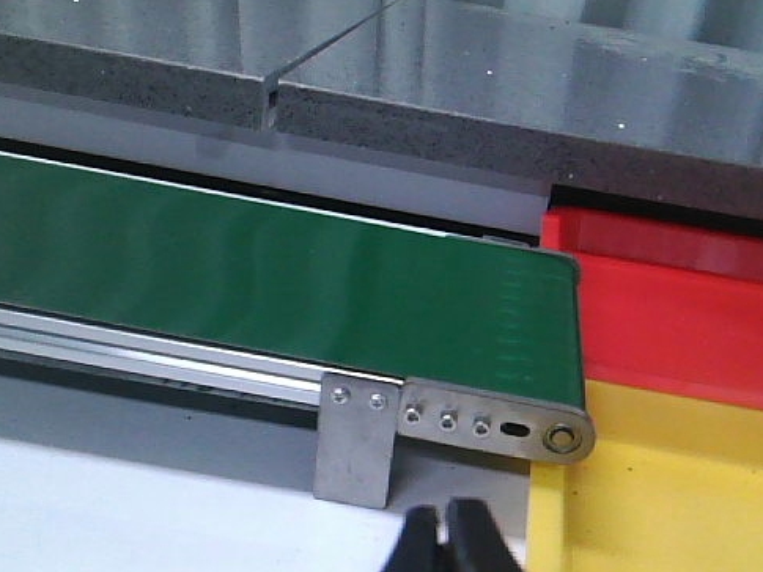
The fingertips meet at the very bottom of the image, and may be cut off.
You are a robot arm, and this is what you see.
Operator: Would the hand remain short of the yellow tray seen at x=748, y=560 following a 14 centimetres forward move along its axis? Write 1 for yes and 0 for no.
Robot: 1
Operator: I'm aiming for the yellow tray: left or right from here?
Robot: Right.
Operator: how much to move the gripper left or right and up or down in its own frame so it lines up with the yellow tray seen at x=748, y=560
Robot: Right by 13.5 centimetres; down by 14.0 centimetres.
